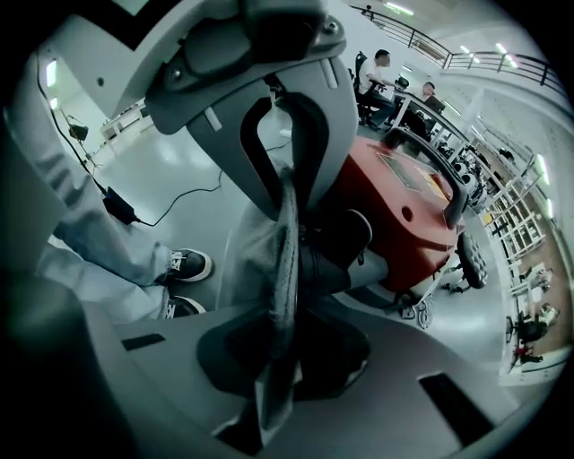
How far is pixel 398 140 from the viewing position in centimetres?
12.0

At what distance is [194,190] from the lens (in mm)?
599

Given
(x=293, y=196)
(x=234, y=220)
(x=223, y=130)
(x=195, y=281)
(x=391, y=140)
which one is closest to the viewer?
(x=223, y=130)

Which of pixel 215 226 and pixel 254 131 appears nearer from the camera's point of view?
pixel 254 131

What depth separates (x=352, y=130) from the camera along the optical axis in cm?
6.1

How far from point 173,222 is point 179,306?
1.199ft

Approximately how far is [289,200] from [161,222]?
2.310 feet

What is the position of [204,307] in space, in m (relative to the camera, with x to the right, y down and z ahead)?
(-0.266, 0.254, 0.363)

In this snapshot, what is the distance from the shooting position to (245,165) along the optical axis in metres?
0.069

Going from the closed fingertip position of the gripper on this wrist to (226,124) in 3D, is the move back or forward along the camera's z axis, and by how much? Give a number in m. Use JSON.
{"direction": "back", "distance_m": 0.053}

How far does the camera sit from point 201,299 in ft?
1.218

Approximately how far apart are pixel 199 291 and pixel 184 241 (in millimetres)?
215

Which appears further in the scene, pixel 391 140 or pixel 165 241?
pixel 165 241

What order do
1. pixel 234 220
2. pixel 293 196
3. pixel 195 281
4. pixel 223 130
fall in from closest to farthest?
1. pixel 223 130
2. pixel 293 196
3. pixel 195 281
4. pixel 234 220

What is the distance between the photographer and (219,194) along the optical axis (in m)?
0.596

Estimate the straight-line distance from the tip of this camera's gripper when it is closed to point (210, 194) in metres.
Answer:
0.647

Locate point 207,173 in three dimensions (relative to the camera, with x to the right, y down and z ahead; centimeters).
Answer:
(-44.5, -30.7, 66.5)

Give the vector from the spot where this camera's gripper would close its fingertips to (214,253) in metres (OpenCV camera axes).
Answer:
(-0.259, 0.038, 0.352)

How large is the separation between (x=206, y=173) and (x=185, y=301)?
0.643 metres

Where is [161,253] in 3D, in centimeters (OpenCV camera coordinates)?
(-40.5, 8.1, 34.3)

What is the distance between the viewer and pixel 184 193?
585mm

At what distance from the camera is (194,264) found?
38.5 cm

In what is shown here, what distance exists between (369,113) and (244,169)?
102.32 inches

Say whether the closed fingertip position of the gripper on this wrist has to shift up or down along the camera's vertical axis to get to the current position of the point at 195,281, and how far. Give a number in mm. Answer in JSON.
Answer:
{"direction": "down", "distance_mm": 126}

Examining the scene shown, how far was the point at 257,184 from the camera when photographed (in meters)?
0.079

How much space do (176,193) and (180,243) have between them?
0.312 meters

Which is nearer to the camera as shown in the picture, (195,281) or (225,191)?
(195,281)
